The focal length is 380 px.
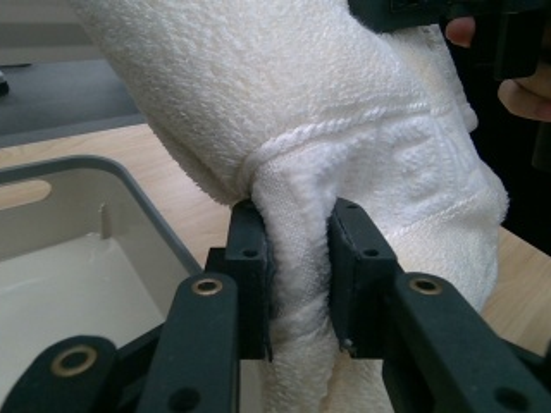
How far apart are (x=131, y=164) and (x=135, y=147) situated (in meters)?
0.040

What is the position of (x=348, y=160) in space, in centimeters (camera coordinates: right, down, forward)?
(2.0, -1.2, 10.4)

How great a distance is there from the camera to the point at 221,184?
4.10 inches

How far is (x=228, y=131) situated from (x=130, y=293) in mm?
272

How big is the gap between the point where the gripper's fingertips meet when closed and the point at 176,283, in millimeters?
181

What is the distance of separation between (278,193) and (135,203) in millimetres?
237

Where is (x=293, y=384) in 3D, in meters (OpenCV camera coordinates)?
(0.004, 0.043, 0.089)

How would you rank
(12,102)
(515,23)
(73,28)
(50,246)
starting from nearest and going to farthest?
(515,23) < (50,246) < (73,28) < (12,102)

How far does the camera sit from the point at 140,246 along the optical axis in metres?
0.313

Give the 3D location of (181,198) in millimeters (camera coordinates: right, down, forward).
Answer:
(-110, -9, 433)

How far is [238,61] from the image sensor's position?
0.288 feet

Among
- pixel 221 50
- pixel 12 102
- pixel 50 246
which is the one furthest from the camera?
pixel 12 102

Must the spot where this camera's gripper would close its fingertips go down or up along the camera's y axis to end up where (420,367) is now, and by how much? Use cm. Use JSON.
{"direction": "down", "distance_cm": 1.8}

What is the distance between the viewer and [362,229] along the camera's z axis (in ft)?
0.285

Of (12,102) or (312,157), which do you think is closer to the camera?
(312,157)

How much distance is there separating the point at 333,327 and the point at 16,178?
0.968ft

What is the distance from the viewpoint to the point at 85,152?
46.1 cm

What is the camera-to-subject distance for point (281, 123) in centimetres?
9.1

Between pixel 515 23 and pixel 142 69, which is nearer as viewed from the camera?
pixel 142 69

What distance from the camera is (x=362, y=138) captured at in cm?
10.8

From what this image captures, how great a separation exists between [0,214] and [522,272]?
0.551 m

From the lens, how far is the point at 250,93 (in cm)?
8.8

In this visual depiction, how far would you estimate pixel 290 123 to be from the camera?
0.092 m

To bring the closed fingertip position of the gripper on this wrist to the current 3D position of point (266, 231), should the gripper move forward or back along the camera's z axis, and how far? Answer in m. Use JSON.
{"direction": "back", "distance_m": 0.024}

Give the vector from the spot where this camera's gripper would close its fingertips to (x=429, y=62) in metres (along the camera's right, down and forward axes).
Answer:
(0.067, -0.074, 0.062)

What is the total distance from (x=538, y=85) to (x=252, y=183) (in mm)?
186

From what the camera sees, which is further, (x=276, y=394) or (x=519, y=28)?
(x=519, y=28)
